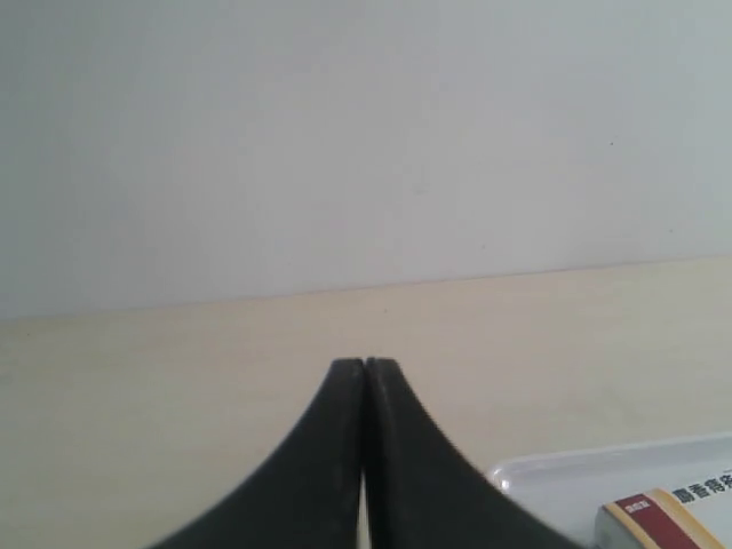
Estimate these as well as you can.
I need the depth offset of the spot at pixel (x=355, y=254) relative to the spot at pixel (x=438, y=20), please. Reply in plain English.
The spot at pixel (x=355, y=254) is 4.1 inches farther back.
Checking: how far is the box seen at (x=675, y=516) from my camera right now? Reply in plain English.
It's about 10.8 inches away.
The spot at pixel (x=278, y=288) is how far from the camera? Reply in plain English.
I'd say 27.9 inches.
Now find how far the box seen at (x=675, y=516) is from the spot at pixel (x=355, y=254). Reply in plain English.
Looks like 18.6 inches.
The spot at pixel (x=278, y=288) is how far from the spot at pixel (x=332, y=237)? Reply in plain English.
Around 3.8 inches.
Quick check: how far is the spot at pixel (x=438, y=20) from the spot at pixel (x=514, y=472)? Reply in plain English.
That's roughly 17.5 inches.
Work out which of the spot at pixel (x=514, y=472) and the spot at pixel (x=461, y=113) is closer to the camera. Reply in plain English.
Looks like the spot at pixel (x=514, y=472).
